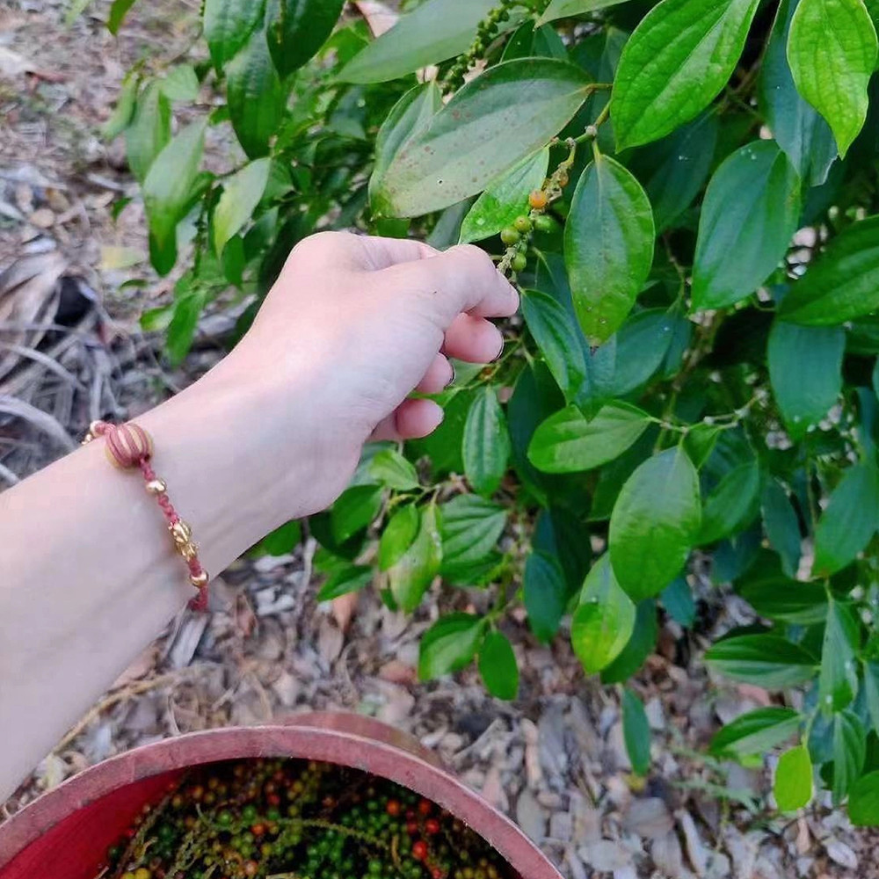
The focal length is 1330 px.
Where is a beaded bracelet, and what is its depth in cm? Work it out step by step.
Location: (139, 456)
Opposite edges: (105, 421), (206, 609)
Apparent size = √((206 - 105)² + (609 - 421)²) = 213 px
Real size ≈ 6.2 cm
Distance from the camera = focal length · real size / apparent size = 1330 · 6.2 / 213 = 38.7 cm
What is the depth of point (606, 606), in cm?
49.3
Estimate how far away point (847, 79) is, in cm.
32.5
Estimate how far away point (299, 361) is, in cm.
41.4
